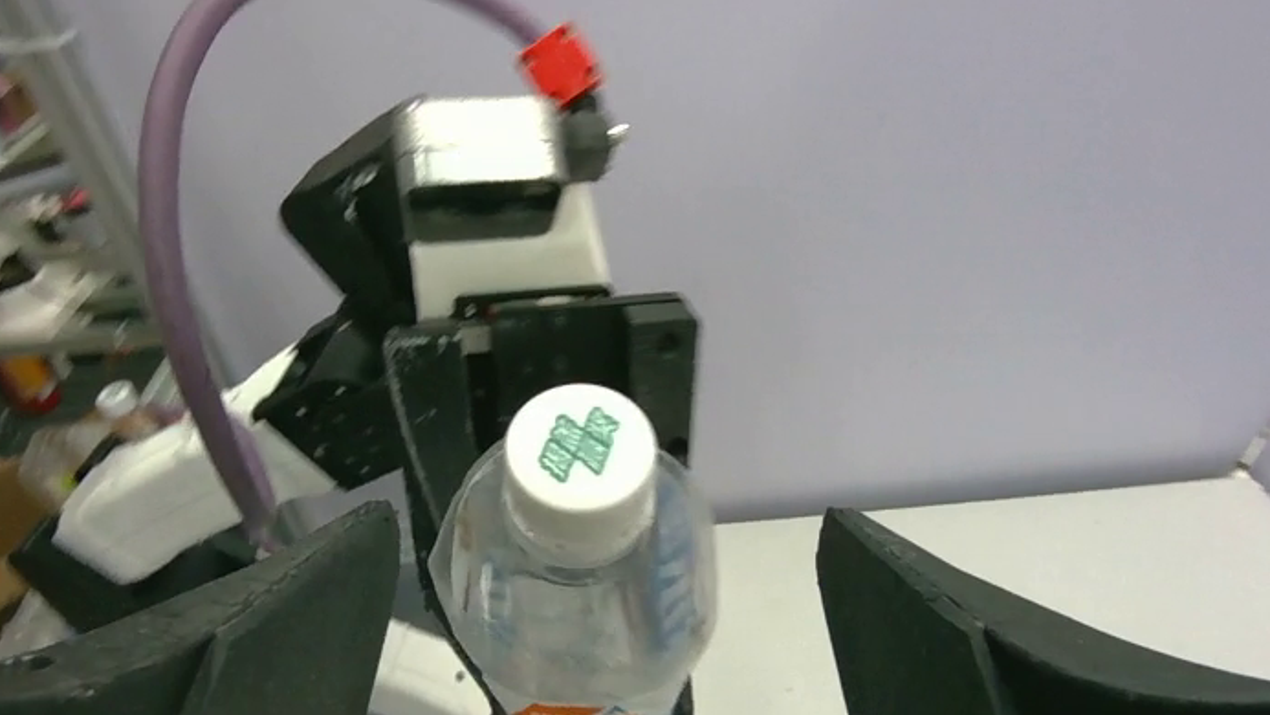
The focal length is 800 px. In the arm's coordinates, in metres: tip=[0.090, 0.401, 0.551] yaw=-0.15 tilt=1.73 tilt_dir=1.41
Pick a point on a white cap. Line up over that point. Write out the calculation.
White cap: at (581, 450)
Where the gripper would land: (608, 533)
Gap right in the picture: about -0.005 m
Gap up in the picture: about 0.010 m
Picture right, in the arm's axes = (cos(yaw), sin(yaw)) = (cos(-0.15), sin(-0.15)) = (0.989, -0.149)
Picture up, in the arm's axes = (-sin(yaw), cos(yaw)) = (0.149, 0.989)
Move = gap right * picture right + gap up * picture up = -0.005 * (0.989, -0.149) + 0.010 * (0.149, 0.989) = (-0.003, 0.011) m
New position = tip + move = (0.090, 0.401) + (-0.003, 0.011) = (0.087, 0.412) m
Length of the move = sqrt((-0.003)^2 + 0.011^2) = 0.011 m
Lined up to begin with (within 0.02 m)? 0.011 < 0.02, so yes
